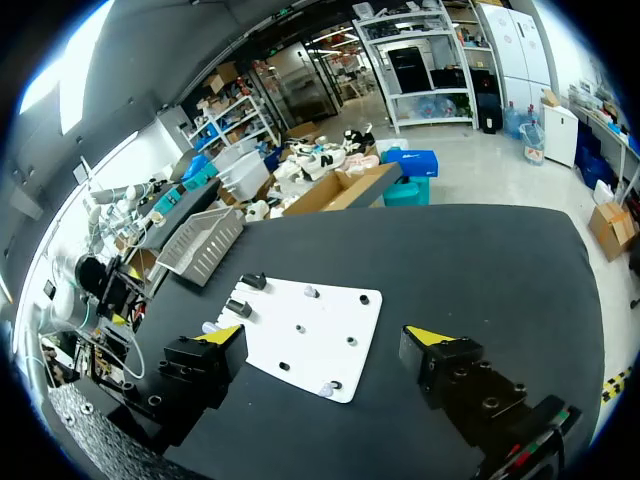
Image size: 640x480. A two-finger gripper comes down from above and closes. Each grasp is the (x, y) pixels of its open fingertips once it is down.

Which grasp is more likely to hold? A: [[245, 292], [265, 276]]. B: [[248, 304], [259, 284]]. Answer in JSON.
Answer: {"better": "A", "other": "finger_hits_object"}

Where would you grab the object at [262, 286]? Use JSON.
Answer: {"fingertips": [[255, 272], [258, 297]]}

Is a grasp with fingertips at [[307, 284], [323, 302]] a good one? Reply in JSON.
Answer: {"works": true}

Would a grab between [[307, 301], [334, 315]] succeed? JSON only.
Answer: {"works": false, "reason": "finger_hits_object"}

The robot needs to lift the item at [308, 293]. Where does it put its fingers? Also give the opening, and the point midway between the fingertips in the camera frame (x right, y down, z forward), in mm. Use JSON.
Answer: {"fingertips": [[303, 303], [323, 286]], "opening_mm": 40, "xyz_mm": [-17, 68, 320]}

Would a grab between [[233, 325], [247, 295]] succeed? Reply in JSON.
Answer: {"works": true}

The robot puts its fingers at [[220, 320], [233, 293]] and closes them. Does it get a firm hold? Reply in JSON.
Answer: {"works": false, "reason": "misses"}

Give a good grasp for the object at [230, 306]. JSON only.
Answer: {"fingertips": [[236, 324], [249, 298]]}

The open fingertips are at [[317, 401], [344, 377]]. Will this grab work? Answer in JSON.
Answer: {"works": true}

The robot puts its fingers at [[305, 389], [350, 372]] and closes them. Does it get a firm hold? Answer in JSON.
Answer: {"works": false, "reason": "slips"}

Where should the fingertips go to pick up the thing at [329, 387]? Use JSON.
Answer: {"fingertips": [[314, 407], [346, 369]]}

